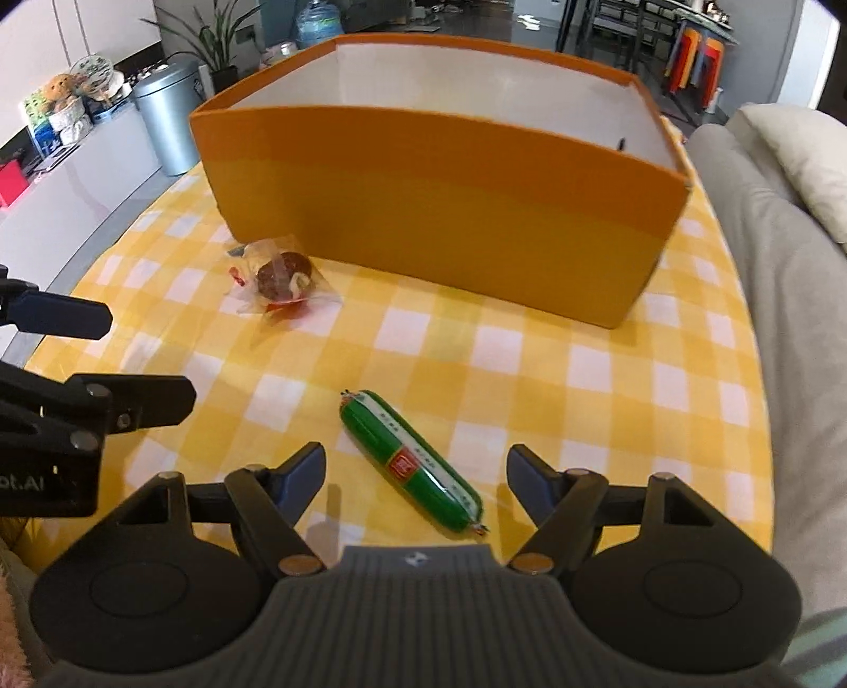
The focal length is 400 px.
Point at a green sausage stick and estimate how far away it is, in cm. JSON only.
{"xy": [416, 467], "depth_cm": 16.9}
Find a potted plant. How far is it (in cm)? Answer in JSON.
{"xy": [213, 53], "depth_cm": 124.2}
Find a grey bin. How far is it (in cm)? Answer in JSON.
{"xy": [165, 96], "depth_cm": 89.2}
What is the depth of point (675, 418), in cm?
19.7
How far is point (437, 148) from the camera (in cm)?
17.4
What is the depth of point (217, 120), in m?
0.189
